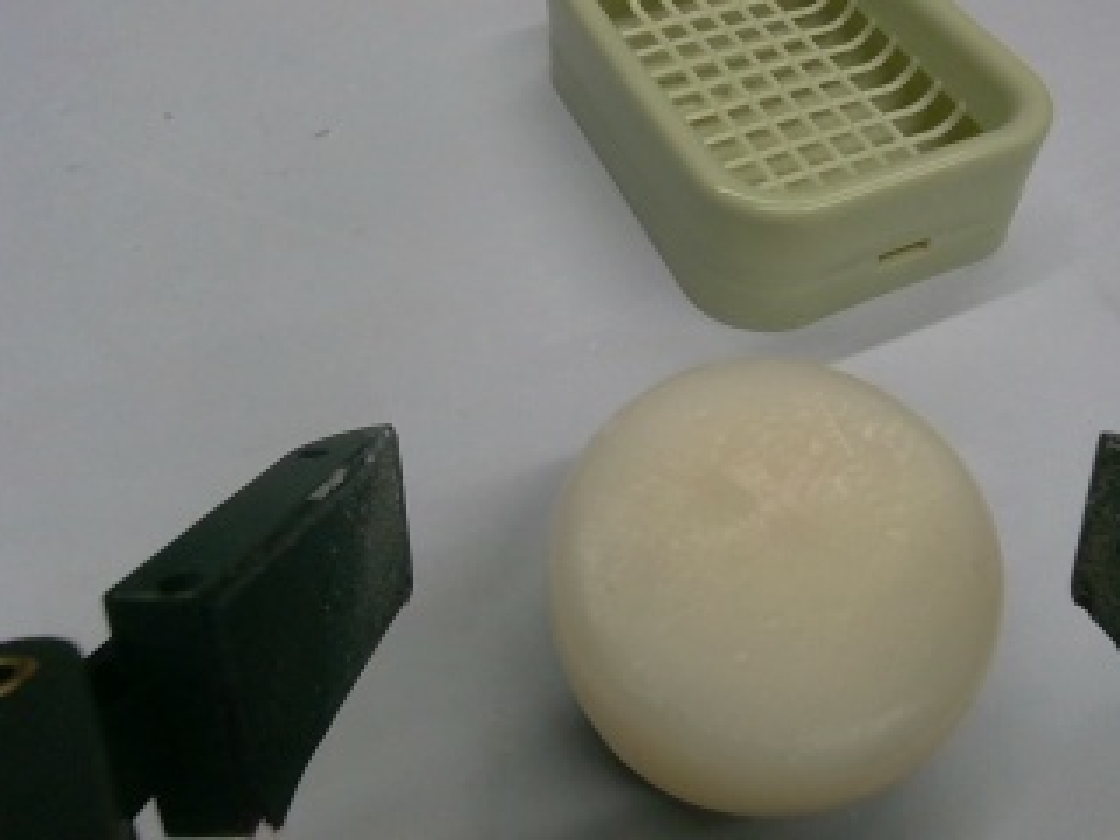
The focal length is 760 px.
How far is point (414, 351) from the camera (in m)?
0.17
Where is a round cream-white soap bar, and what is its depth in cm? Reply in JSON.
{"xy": [775, 547], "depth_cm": 10.4}
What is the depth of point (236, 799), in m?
0.06
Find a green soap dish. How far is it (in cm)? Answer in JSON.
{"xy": [817, 131], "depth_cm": 18.0}
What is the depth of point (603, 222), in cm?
18.7
